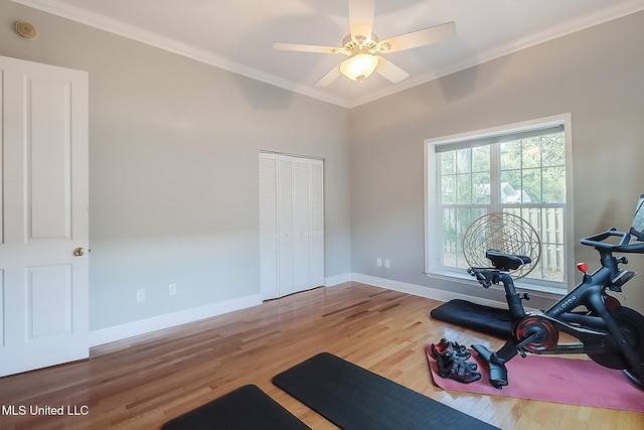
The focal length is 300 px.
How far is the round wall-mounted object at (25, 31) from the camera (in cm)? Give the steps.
Opposite edges: (14, 26), (37, 34)
True span ≈ 19.3 cm
Span in pixels = sqrt((37 - 14)^2 + (34 - 26)^2) = 24 px
Depth = focal length * true span / span in pixels = 300 * 19.3 / 24 = 241.2 cm
